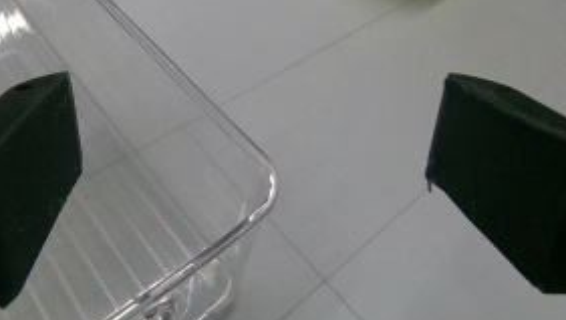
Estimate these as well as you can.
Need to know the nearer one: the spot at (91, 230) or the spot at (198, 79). spot at (91, 230)
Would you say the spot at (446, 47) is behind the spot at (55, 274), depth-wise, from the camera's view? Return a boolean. true
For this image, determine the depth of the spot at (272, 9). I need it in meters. 0.258
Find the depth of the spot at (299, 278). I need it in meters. 0.164
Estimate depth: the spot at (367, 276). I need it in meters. 0.170
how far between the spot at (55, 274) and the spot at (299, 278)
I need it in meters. 0.086
